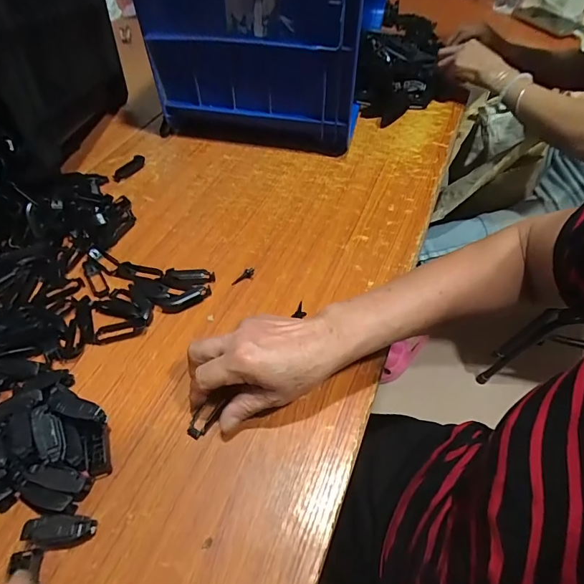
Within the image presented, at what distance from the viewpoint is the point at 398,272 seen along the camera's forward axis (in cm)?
47.4

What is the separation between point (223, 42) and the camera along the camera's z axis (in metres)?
0.533

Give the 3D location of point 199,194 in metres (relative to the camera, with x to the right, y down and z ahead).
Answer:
(-0.132, -0.139, 0.575)

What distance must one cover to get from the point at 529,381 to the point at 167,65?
1039 millimetres

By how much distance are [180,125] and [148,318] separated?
0.374 m

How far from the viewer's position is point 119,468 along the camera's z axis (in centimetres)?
34.4

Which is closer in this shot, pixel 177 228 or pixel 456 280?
pixel 456 280

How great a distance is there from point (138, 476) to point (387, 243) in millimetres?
371

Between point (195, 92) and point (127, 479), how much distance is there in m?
0.531

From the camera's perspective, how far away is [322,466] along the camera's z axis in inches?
13.53

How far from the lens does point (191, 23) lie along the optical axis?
543mm

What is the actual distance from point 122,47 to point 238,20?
1.733 feet

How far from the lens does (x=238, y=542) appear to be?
0.307m

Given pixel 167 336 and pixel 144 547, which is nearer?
pixel 144 547

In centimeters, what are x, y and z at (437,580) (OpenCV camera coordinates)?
(11.1, 22.0, 30.5)

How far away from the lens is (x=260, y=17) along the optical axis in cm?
51.8

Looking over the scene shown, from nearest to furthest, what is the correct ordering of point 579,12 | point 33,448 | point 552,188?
1. point 33,448
2. point 552,188
3. point 579,12

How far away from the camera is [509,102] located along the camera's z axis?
65.2 centimetres

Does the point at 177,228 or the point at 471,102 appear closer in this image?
the point at 177,228

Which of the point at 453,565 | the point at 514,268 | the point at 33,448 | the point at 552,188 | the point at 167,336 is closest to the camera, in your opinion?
the point at 453,565

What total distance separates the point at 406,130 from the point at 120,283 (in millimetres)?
508

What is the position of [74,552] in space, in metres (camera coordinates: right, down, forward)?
(-0.164, 0.196, 0.302)

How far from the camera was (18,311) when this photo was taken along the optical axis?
430 millimetres
